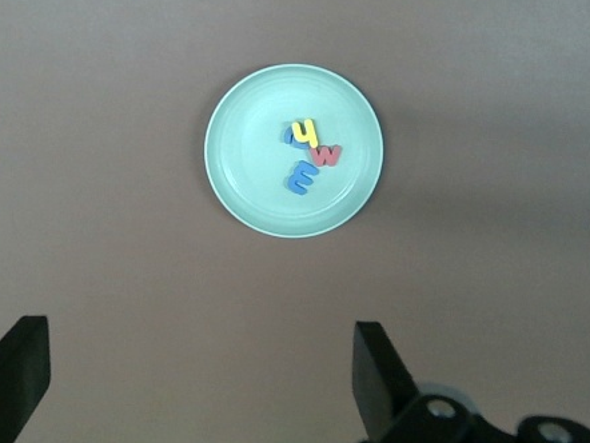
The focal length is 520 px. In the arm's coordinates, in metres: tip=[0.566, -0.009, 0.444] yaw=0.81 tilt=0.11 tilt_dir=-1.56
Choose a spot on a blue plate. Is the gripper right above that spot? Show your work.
Blue plate: at (250, 162)
Where the gripper would land: (255, 142)
Gap right in the picture ≈ -0.006 m
Gap up in the picture ≈ -0.024 m
Picture right, in the arm's axes = (cos(yaw), sin(yaw)) = (cos(0.81), sin(0.81)) = (0.689, 0.724)
Picture up, in the arm's axes = (-sin(yaw), cos(yaw)) = (-0.724, 0.689)
Move = gap right × picture right + gap up × picture up = -0.006 × (0.689, 0.724) + (-0.024) × (-0.724, 0.689) = (0.013, -0.021) m
Goal = tip + move = (0.566, -0.009) + (0.013, -0.021) = (0.579, -0.030) m
Length of the move = √(0.013² + (-0.021)²) = 0.025 m
Lined up (within 0.02 m)? 0.025 ≥ 0.02, so no
